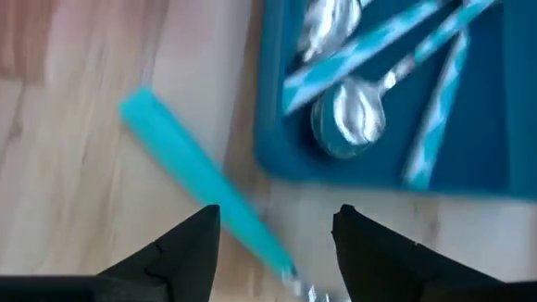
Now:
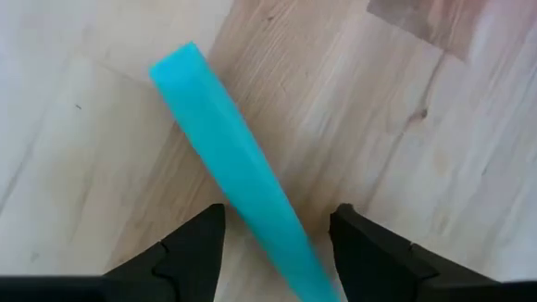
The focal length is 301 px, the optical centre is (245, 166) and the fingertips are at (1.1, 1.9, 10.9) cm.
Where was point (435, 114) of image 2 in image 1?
[30, 131]
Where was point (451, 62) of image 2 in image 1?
[32, 91]
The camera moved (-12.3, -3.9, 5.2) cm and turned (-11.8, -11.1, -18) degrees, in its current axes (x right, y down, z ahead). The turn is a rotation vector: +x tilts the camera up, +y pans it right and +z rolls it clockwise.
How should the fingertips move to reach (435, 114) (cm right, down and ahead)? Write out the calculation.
In image 1: (30, 131)
Lens distortion: small
Without the rotation = (30, 131) rotated by (11.8, 11.1, 18) degrees = (126, 19)
Parallax in x = 126 − 435 = -309 px
Pixels from centre = 126 − 245 = -119 px
Depth = (focal length × move right − pixels from centre × move ahead) ÷ parallax = (301 × (-12.3) − (-119) × 5.2) ÷ (-309) = (-3702.3 − (-618.8)) ÷ (-309) = -3083.5 ÷ (-309) = 10.0 cm
Right of the camera = (x − centre x) × depth ÷ focal length = (435 − 245) × 10.0 ÷ 301 = 6.3 cm
Down from the camera = (y − centre y) × depth ÷ focal length = (114 − 166) × 10.0 ÷ 301 = -1.7 cm
Offset = (right, down, depth) − fingertips = (6.3, -1.7, 10.0) − (1.1, 1.9, 10.9) = (5.2, -3.6, -0.9) cm
Is that point where the fingertips would close? no
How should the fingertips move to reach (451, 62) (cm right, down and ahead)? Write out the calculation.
In image 1: (32, 91)
Lens distortion: small
Without the rotation = (32, 91) rotated by (11.8, 11.1, 18) degrees = (135, -21)
Parallax in x = 135 − 451 = -316 px
Pixels from centre = 135 − 245 = -110 px
Depth = (focal length × move right − pixels from centre × move ahead) ÷ parallax = (301 × (-12.3) − (-110) × 5.2) ÷ (-316) = (-3702.3 − (-572)) ÷ (-316) = -3130.3 ÷ (-316) = 9.9 cm
Right of the camera = (x − centre x) × depth ÷ focal length = (451 − 245) × 9.9 ÷ 301 = 6.8 cm
Down from the camera = (y − centre y) × depth ÷ focal length = (62 − 166) × 9.9 ÷ 301 = -3.4 cm
Offset = (right, down, depth) − fingertips = (6.8, -3.4, 9.9) − (1.1, 1.9, 10.9) = (5.7, -5.3, -1.0) cm
Is that point where the fingertips would close? no
